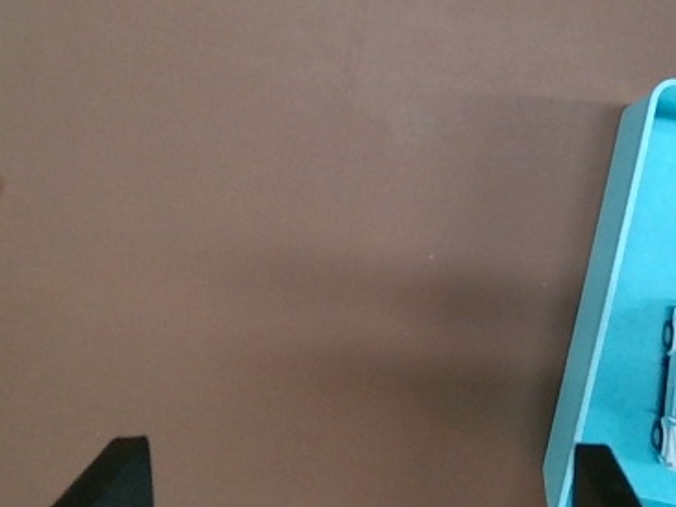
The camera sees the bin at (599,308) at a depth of 0.46 m.
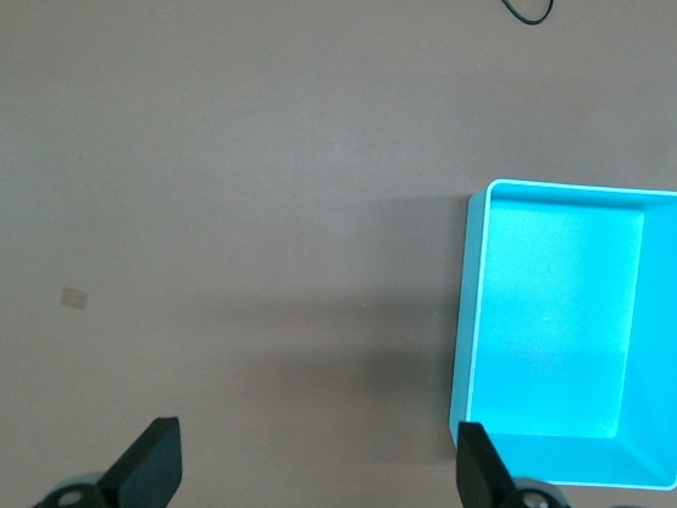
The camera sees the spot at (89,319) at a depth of 0.59 m.
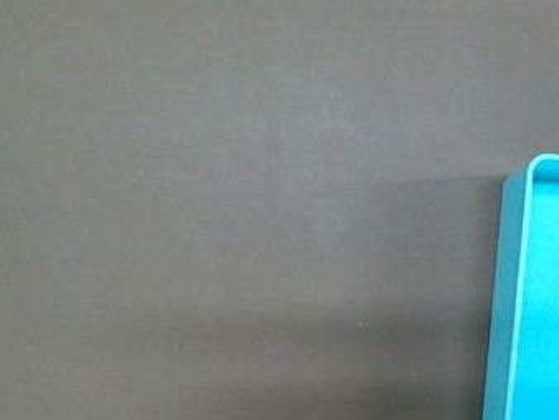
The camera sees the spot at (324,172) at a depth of 0.57 m.
